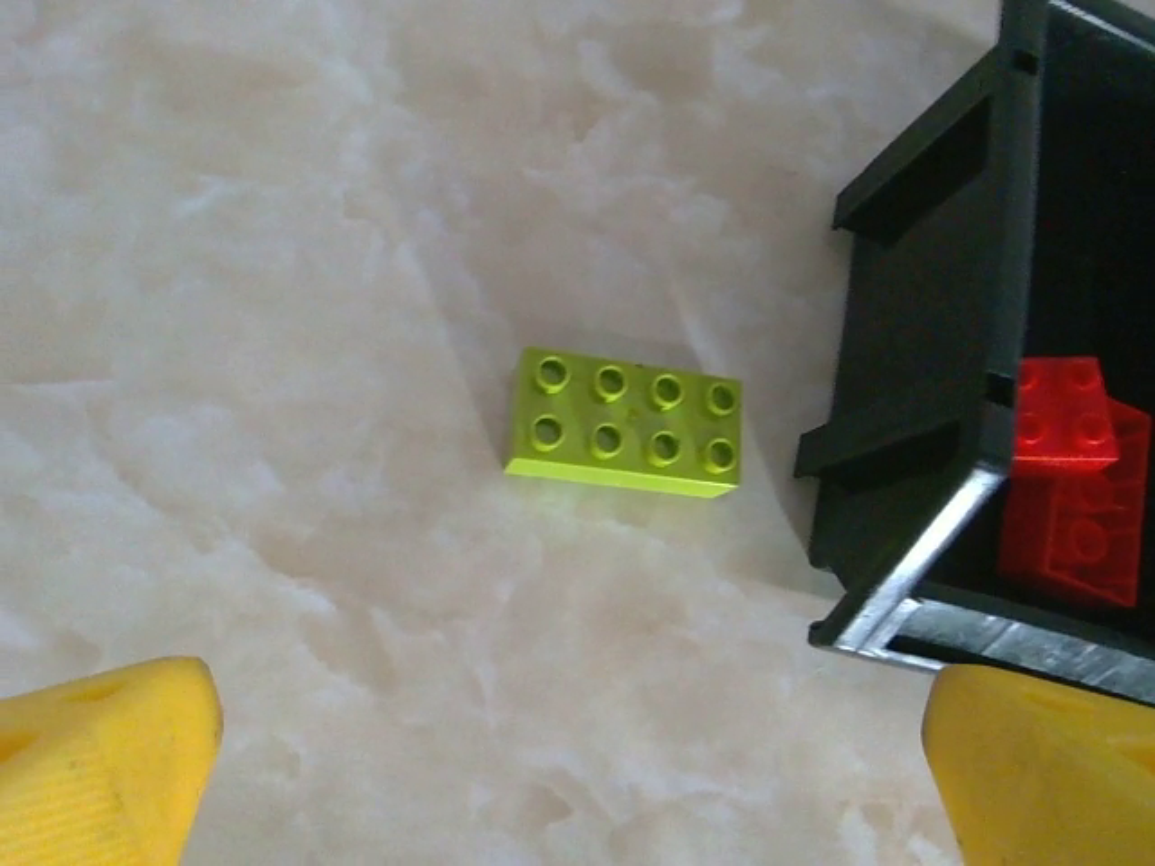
Is a finger opening of 8.4 centimeters too small for the lime brick located at x=623, y=423? Yes or no?
No
Judging by the photo, is the lime brick located at x=623, y=423 more to the left or more to the right than the black bin located at x=921, y=343?
Left
